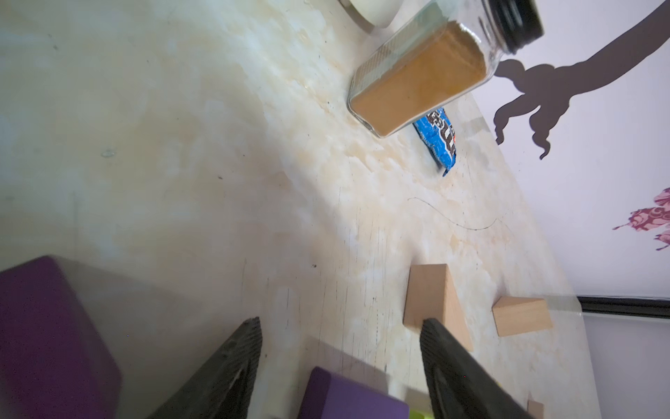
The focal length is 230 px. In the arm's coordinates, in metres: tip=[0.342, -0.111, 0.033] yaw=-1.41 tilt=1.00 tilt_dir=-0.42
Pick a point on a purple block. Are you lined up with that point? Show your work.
Purple block: at (336, 397)
Spot straight below the gripper: (301, 324)
Gap right in the picture ~ 0.010 m
Gap up in the picture ~ -0.027 m
Picture right, in the arm's axes = (cos(yaw), sin(yaw)) = (cos(-1.41), sin(-1.41)) = (0.160, -0.987)
Picture up, in the arm's axes = (-sin(yaw), cos(yaw)) = (0.987, 0.160)
Move = gap right * picture right + gap up * picture up = 0.010 * (0.160, -0.987) + (-0.027) * (0.987, 0.160) = (-0.025, -0.014) m
Target = tip + move = (0.342, -0.111) + (-0.025, -0.014) = (0.317, -0.125) m
Distance to move = sqrt((-0.025)**2 + (-0.014)**2) = 0.029 m
Lined up (within 0.02 m)? 0.029 >= 0.02, so no
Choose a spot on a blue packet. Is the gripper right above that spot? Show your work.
Blue packet: at (433, 127)
Spot straight below the gripper: (301, 324)
Gap right in the picture ~ 0.131 m
Gap up in the picture ~ 0.151 m
Picture right, in the arm's axes = (cos(yaw), sin(yaw)) = (cos(-1.41), sin(-1.41)) = (0.160, -0.987)
Picture up, in the arm's axes = (-sin(yaw), cos(yaw)) = (0.987, 0.160)
Move = gap right * picture right + gap up * picture up = 0.131 * (0.160, -0.987) + 0.151 * (0.987, 0.160) = (0.170, -0.105) m
Target = tip + move = (0.342, -0.111) + (0.170, -0.105) = (0.512, -0.216) m
Distance to move = sqrt(0.170**2 + (-0.105)**2) = 0.200 m
Lined up (within 0.02 m)? 0.200 >= 0.02, so no
